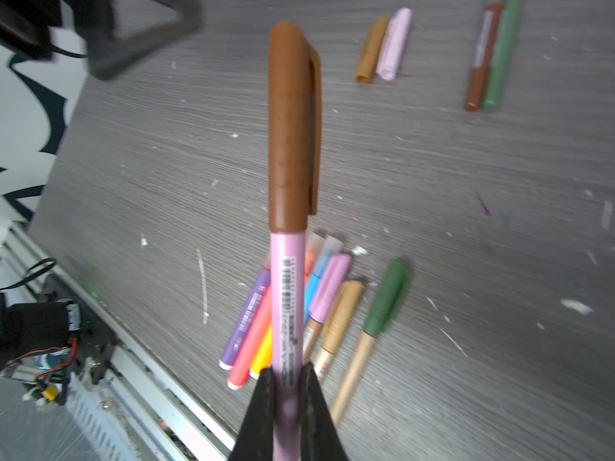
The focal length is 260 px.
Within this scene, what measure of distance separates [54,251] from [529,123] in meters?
0.634

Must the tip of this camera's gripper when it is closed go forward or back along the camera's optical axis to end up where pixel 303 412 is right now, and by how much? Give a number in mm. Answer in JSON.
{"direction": "back", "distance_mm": 22}

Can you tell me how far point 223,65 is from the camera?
32.8cm

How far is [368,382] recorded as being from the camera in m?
0.206

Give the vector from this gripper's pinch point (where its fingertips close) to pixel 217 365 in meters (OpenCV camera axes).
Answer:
(-0.084, 0.078, 0.163)

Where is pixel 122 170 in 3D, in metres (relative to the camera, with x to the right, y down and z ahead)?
(-0.284, -0.086, 0.372)

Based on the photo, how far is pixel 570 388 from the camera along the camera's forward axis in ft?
0.552

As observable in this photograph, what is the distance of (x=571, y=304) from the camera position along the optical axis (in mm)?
175

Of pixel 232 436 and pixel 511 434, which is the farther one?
pixel 232 436

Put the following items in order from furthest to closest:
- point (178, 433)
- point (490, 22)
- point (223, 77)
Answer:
point (223, 77) → point (178, 433) → point (490, 22)

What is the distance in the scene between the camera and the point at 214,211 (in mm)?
292

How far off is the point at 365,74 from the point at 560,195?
171mm

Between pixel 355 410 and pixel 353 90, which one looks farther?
pixel 353 90

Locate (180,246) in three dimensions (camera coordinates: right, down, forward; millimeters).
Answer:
(-156, 18, 303)

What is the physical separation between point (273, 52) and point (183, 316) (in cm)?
28.3

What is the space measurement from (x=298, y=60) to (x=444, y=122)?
0.616ft

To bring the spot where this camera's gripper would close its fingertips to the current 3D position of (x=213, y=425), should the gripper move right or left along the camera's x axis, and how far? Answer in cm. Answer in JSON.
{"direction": "left", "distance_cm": 8.5}

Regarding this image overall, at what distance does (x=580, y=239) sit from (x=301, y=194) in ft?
0.668

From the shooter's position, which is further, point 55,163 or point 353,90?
point 55,163

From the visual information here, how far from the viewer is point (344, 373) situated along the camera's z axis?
0.686 feet

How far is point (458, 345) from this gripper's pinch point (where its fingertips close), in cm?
15.3

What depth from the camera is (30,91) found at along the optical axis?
44.9 cm

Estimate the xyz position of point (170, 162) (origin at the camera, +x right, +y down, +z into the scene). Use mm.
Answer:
(-186, -86, 335)

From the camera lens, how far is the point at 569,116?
7.61 inches

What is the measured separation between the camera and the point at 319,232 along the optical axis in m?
0.242

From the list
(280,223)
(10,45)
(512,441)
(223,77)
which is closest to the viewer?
(280,223)

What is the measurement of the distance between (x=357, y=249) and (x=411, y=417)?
122mm
